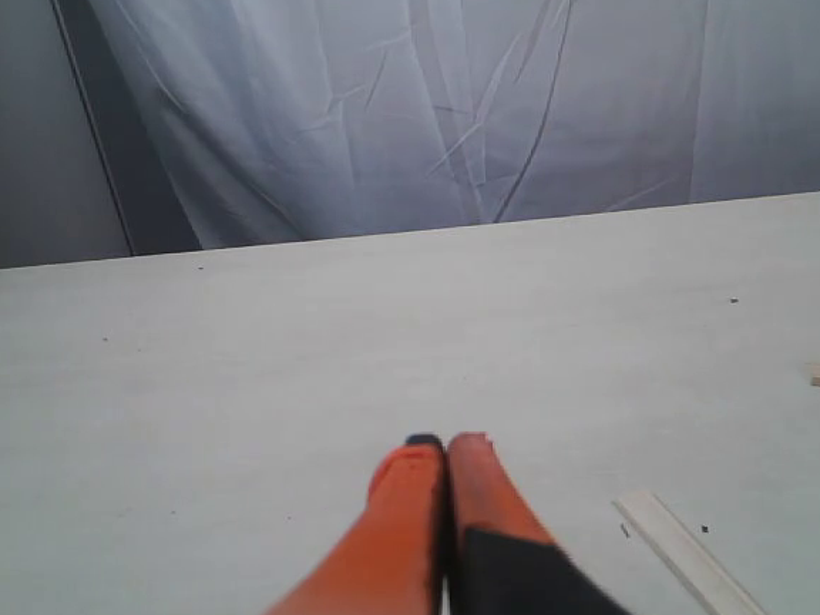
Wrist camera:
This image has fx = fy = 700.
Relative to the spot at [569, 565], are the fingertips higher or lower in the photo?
higher
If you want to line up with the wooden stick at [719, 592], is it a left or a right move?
right
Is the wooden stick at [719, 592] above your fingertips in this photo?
no
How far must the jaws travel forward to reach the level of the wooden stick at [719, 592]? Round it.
roughly 15 centimetres
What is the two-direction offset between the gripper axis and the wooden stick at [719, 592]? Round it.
12 centimetres to the right, 17 centimetres down
